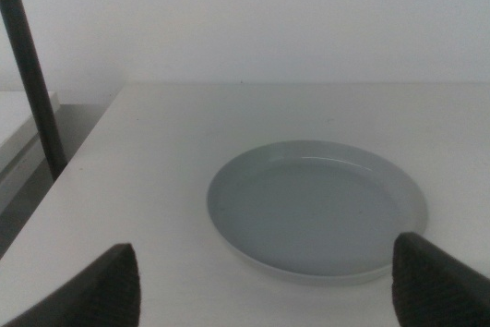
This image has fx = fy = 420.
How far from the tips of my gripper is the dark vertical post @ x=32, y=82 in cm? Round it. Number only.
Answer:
36
